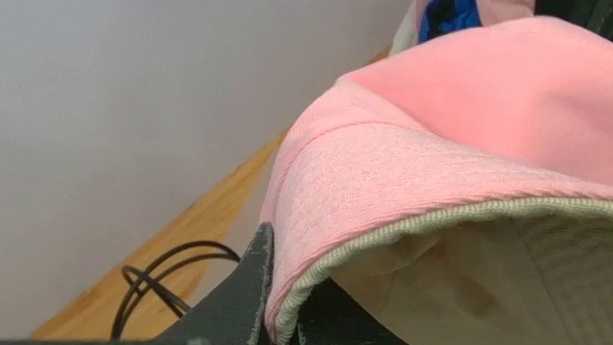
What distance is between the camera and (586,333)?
0.149m

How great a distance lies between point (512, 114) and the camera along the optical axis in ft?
0.518

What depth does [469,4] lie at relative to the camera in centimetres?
78.5

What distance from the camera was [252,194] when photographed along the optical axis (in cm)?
83.2

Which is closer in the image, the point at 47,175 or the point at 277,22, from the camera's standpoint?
the point at 47,175

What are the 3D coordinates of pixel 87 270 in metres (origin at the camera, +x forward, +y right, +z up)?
(0.793, -0.307, -0.136)

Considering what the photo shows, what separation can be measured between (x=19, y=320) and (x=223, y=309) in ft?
2.579

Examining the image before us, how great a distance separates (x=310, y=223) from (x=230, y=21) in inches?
28.30

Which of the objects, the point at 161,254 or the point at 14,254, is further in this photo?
the point at 161,254

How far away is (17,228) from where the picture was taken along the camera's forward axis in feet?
2.311

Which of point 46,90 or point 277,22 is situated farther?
point 277,22

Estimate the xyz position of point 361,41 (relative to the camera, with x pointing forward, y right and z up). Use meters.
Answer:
(0.958, 0.091, 0.218)

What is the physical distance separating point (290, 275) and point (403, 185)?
0.026 metres

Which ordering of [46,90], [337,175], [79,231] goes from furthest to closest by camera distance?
[79,231] > [46,90] > [337,175]

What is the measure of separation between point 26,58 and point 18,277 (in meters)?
0.287

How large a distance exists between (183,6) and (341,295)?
693mm

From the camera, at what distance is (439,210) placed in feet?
0.290

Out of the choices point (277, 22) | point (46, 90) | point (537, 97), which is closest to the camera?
point (537, 97)

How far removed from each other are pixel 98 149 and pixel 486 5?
1.760 feet

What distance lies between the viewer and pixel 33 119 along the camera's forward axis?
2.179 feet

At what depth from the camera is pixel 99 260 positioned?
2.622ft

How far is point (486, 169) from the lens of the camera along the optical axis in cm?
9.5

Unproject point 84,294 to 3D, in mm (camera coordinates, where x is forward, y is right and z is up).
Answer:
(796, -313, -172)
